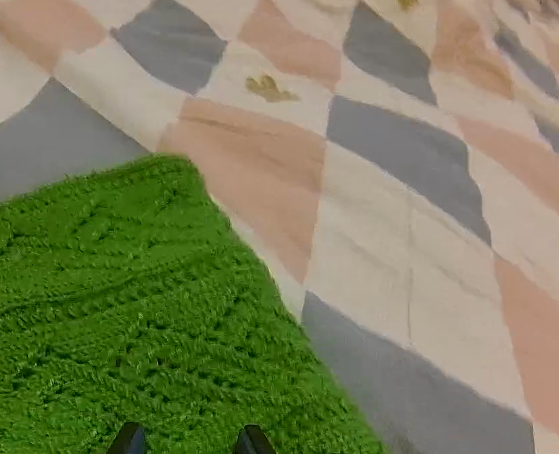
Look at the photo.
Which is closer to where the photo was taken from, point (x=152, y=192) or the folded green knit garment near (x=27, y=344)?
folded green knit garment near (x=27, y=344)
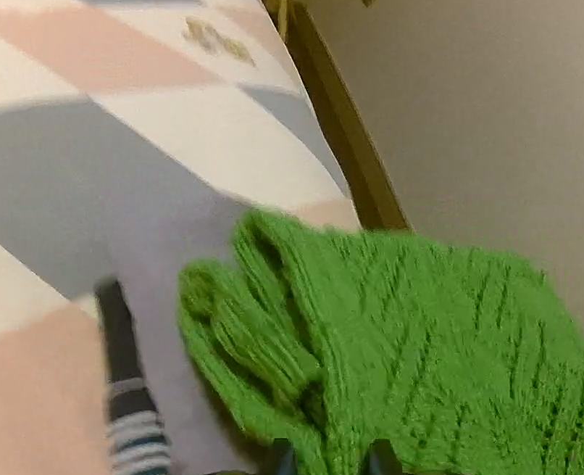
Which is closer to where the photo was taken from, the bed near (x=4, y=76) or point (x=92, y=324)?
point (x=92, y=324)
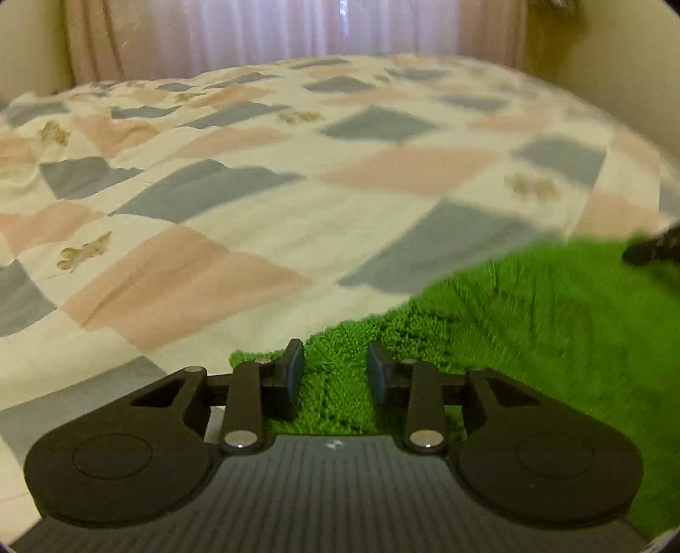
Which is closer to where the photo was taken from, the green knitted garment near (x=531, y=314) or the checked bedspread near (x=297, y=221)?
green knitted garment
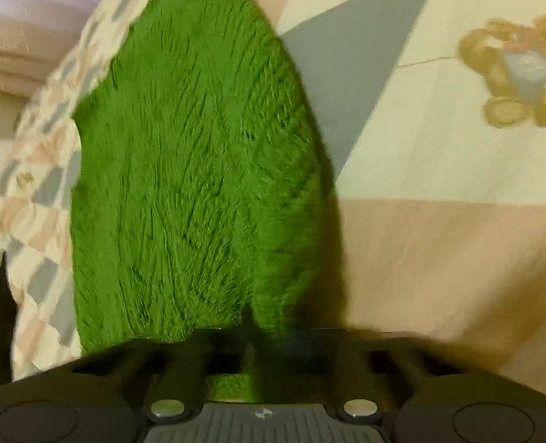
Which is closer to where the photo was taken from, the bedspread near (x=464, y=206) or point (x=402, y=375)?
point (x=402, y=375)
